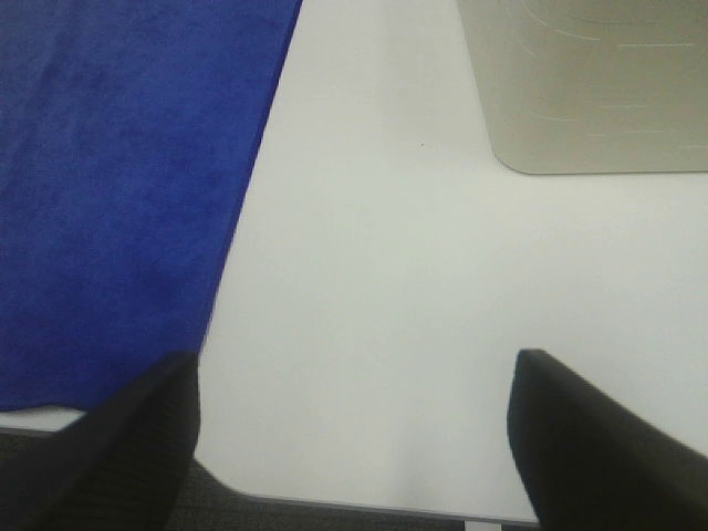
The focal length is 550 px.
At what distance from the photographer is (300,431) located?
0.334 m

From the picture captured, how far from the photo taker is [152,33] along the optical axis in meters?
0.526

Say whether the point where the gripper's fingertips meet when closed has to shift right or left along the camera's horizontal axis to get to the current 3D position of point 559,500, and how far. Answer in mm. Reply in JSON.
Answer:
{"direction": "right", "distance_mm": 36}

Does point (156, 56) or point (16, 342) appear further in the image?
point (156, 56)

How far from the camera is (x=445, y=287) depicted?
0.388m

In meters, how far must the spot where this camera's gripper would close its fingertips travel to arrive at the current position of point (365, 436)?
0.227

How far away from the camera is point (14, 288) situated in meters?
0.382

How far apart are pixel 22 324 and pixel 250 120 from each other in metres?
0.229

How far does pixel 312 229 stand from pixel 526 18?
199 mm

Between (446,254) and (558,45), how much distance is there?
15.4cm

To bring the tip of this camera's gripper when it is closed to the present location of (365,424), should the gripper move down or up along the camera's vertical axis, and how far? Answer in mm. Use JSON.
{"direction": "down", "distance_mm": 76}

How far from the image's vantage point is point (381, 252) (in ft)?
1.323

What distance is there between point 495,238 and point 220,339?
0.209 m

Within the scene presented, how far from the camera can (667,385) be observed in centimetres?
34.8

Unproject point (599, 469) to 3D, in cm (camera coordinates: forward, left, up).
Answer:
(8.4, -3.7, -3.4)

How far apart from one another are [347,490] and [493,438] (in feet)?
0.299

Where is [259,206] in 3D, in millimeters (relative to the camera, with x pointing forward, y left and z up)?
(427, 73, 31)

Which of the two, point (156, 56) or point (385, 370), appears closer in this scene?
point (385, 370)

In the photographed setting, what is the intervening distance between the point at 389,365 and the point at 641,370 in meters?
0.159

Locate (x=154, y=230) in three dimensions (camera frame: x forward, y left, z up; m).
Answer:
(0.408, 0.147, 0.012)

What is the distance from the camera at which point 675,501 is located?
6.6cm

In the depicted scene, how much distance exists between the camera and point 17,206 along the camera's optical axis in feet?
1.374

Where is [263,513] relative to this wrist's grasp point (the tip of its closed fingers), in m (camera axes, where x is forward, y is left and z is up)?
(0.188, 0.050, -0.116)

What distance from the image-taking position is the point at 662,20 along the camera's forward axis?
30.9 centimetres
